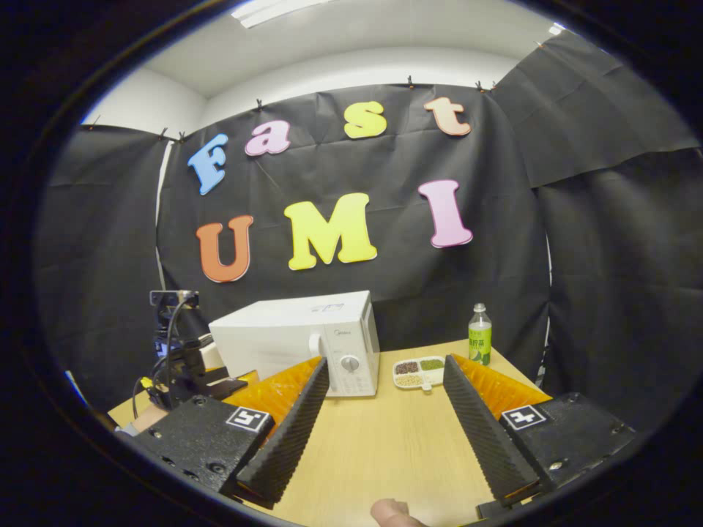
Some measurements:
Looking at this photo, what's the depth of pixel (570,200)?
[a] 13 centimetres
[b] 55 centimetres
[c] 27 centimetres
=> [b]
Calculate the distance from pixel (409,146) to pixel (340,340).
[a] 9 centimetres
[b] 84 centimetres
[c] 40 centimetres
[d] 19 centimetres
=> [b]
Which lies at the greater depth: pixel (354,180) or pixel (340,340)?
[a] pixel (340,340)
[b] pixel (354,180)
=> [b]
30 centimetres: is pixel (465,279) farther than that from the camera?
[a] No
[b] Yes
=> [b]
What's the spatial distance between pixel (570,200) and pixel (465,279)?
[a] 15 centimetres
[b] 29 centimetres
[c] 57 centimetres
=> [c]
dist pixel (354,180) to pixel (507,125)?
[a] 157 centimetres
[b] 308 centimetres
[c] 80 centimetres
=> [c]
